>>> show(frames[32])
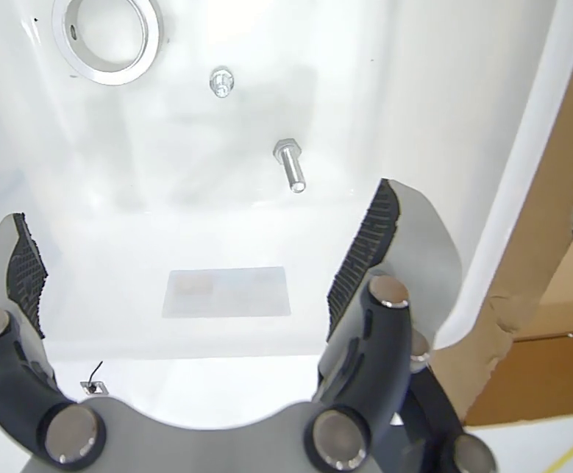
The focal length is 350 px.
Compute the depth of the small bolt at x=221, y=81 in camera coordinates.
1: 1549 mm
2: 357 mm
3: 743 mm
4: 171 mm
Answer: 4
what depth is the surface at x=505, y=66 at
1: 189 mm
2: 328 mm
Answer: 1
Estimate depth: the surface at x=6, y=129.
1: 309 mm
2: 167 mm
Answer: 2
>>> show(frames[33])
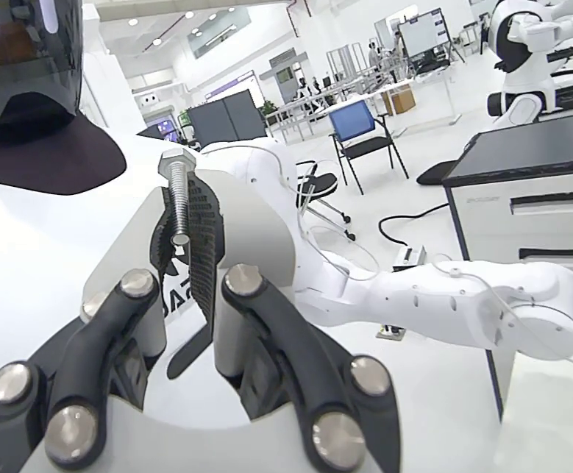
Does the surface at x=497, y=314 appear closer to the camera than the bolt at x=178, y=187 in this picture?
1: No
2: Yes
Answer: 1
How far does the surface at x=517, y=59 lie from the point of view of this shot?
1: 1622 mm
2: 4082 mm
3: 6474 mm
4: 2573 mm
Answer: 1
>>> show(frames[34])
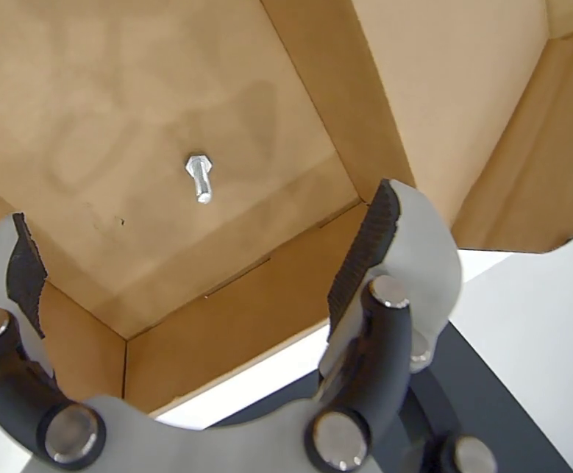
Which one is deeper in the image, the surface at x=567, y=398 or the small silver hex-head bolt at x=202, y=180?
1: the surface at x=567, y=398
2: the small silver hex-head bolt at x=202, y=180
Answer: 1
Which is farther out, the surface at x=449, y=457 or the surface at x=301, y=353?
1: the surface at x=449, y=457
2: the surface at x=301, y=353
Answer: 2
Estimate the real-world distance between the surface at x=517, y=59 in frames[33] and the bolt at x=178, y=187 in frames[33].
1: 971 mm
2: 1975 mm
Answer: 2
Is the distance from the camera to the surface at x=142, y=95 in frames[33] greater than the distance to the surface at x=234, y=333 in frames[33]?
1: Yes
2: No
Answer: 1
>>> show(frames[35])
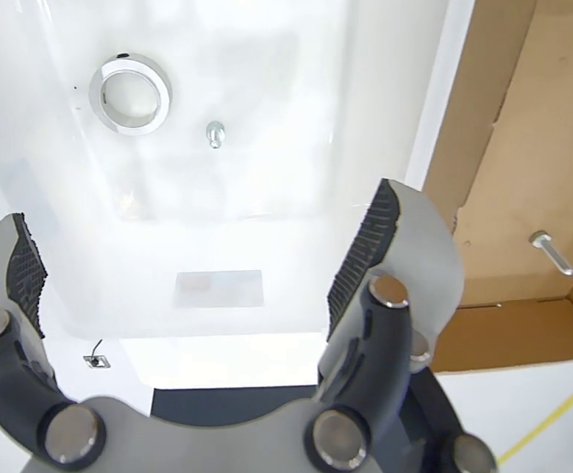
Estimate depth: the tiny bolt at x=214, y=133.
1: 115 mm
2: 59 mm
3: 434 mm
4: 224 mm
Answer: 4
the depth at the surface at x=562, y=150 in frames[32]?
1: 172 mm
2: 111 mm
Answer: 1
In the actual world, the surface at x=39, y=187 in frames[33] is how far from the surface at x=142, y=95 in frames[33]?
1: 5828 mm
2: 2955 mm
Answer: 1
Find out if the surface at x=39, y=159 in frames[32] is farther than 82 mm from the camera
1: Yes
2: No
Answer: 1
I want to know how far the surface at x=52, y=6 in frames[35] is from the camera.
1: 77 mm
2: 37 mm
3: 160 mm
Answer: 3
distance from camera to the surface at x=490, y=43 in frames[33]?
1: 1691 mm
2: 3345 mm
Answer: 1
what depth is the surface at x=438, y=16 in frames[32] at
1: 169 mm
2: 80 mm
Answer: 1
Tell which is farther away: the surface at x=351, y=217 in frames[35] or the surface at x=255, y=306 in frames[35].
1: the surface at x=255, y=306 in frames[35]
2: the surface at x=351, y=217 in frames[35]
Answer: 2
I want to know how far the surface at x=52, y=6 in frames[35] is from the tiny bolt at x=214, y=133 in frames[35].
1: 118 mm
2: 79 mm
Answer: 1
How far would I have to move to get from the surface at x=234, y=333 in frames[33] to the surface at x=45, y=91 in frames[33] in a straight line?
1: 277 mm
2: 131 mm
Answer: 1
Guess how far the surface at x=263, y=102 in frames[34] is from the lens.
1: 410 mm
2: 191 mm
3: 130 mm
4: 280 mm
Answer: 2
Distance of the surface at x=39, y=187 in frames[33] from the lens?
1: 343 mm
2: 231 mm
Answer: 2
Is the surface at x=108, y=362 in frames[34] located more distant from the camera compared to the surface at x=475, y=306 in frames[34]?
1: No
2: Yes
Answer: 1
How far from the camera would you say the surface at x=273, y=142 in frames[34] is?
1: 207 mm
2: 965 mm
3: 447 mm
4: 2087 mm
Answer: 1
